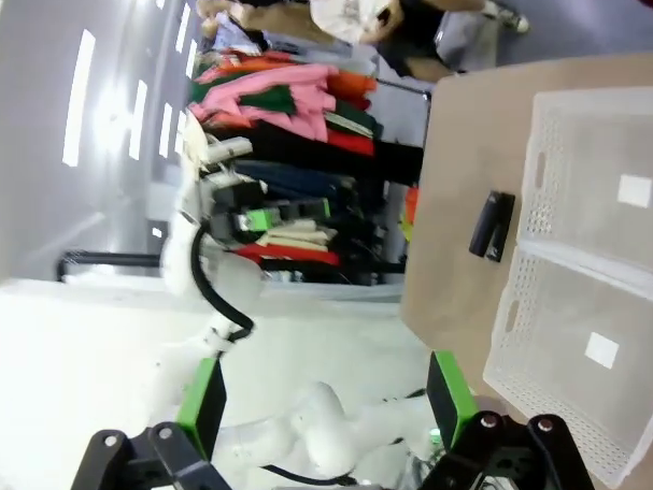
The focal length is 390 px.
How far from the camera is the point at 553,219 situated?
0.503 m

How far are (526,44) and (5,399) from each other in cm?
311.0

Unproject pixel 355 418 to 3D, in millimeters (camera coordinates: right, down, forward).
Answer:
(68, 399, 837)

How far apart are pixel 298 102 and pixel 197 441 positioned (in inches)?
63.81

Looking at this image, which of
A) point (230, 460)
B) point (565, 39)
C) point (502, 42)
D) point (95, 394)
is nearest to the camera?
point (230, 460)

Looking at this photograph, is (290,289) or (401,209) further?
(401,209)

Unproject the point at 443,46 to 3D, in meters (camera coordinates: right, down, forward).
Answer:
(0.737, -1.246, 2.163)

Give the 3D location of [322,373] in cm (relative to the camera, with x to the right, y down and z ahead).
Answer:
(-2.1, 66.6, 195.4)

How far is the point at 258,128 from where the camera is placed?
1.648 metres

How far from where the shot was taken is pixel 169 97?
15.635 ft

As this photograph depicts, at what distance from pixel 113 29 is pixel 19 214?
73.42 inches

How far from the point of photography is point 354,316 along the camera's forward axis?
1991 millimetres

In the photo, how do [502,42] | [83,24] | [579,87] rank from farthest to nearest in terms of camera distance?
[83,24] → [502,42] → [579,87]

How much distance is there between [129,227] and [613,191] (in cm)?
433.2

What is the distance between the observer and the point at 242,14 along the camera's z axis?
2203 millimetres

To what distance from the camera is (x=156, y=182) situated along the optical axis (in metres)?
4.971

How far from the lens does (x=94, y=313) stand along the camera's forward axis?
1.509m

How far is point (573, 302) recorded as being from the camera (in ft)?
1.534

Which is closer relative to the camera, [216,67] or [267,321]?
[216,67]

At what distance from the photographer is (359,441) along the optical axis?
2.563ft

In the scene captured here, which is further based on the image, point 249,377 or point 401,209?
point 401,209

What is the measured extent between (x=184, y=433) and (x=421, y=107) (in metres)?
2.604

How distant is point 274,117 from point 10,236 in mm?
1634
